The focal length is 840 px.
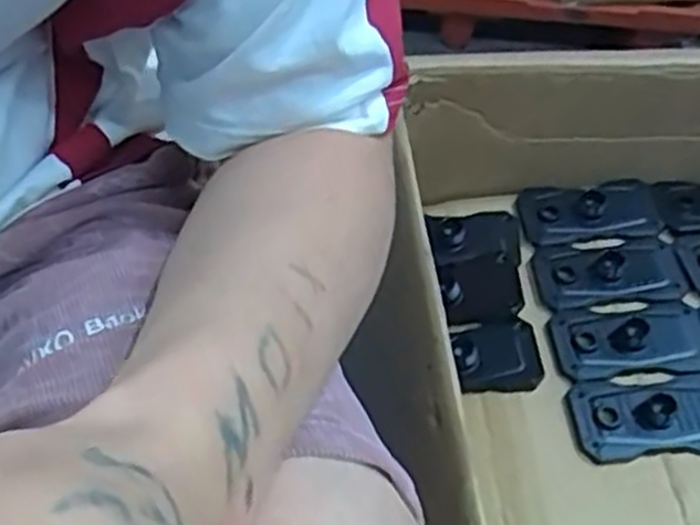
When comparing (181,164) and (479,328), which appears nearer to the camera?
(181,164)

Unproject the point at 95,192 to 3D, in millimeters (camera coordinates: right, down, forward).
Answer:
(-121, -33, 392)

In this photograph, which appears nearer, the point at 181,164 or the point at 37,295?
the point at 37,295

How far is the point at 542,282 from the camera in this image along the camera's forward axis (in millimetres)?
677

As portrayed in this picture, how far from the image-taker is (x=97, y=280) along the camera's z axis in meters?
0.332

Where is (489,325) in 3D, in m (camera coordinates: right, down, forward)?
(0.106, 0.048, 0.650)

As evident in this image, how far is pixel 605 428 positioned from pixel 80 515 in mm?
513

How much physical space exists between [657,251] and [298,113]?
455mm

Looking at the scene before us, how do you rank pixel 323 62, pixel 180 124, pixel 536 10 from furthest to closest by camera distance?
pixel 536 10 > pixel 180 124 > pixel 323 62

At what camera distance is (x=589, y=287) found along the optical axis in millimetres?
662

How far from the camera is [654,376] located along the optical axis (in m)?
0.622

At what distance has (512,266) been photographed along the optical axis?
0.672m

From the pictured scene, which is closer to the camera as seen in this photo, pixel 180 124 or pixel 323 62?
pixel 323 62

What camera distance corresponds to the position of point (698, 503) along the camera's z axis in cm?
56.4

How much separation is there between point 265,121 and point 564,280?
401mm

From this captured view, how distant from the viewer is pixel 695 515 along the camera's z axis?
1.835ft

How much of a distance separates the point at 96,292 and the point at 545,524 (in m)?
0.358

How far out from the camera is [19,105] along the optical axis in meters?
0.369

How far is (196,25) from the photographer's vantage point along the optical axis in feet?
1.032

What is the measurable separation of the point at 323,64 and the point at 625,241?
18.07 inches

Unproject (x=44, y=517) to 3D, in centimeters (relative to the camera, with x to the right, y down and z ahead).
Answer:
(-4.9, 4.1, 13.0)

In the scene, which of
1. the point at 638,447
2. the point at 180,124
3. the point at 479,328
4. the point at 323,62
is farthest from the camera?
the point at 479,328

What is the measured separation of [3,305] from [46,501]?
9.29 inches
